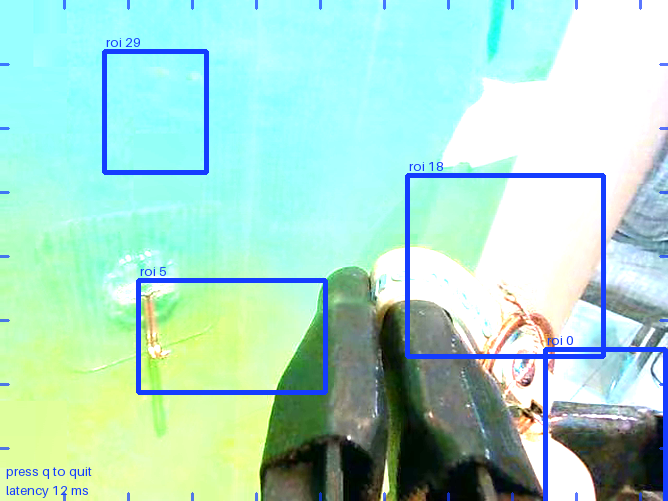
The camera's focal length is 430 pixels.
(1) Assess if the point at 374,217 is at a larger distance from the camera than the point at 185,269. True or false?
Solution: True.
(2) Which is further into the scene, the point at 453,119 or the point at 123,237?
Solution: The point at 453,119.
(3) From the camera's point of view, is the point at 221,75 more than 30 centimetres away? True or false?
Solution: False.
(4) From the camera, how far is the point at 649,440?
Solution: Approximately 13.0 centimetres.
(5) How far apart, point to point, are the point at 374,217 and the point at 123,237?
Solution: Approximately 12.1 centimetres.
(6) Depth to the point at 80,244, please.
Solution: Approximately 13.0 centimetres.
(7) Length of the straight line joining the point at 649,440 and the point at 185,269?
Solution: Approximately 16.4 centimetres.
